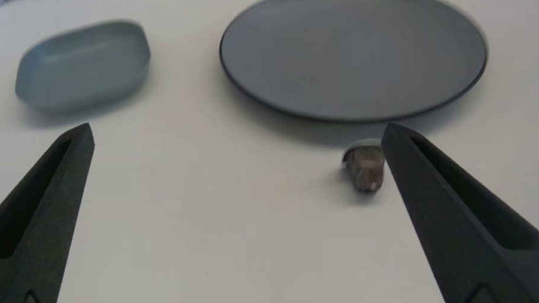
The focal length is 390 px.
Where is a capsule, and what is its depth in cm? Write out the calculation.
Pixel: (364, 167)
Endpoints: (358, 141), (372, 193)
Size in pixels = √((372 − 358)² + (193 − 141)²) = 54 px
True size ≈ 3.5 cm
Distance from the camera = focal length × true size ÷ size in pixels = 390 × 3.5 ÷ 54 = 25.3 cm
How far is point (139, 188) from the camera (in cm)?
28.7
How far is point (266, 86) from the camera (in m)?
0.333
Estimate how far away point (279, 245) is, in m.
0.239
